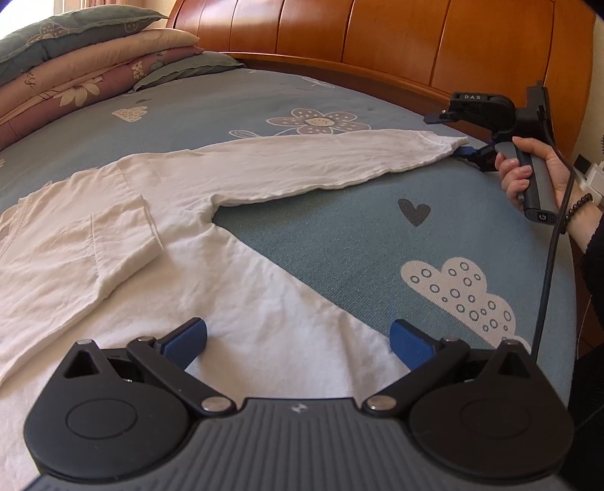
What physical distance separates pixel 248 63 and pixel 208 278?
3.190 feet

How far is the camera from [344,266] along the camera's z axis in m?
0.197

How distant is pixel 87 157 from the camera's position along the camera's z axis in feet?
0.970

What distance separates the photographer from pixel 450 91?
50.3 centimetres

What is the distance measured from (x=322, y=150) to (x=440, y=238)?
0.587 feet

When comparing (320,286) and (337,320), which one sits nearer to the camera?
(337,320)

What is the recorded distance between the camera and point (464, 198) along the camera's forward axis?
0.290 metres

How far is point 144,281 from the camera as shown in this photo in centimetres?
16.4

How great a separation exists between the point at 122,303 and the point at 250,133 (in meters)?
0.296

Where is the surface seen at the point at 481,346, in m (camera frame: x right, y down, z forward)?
(0.127, 0.064, 0.159)

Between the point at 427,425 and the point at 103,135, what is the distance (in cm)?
52.4

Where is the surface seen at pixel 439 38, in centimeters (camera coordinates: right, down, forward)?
(32.7, -50.4, 44.9)

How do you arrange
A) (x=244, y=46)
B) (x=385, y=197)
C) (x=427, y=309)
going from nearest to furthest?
(x=427, y=309)
(x=385, y=197)
(x=244, y=46)

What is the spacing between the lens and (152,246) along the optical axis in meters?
0.172

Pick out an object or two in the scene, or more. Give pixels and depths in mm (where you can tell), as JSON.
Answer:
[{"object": "wooden headboard", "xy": [378, 42], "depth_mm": 549}, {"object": "blue bed sheet", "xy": [340, 242], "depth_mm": 214}, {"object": "black cable", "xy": [547, 272]}, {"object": "white long-sleeved shirt", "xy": [159, 212], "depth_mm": 211}]

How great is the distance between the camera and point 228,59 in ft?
2.687

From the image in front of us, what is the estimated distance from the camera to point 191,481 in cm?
3.6

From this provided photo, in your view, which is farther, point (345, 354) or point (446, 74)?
point (446, 74)
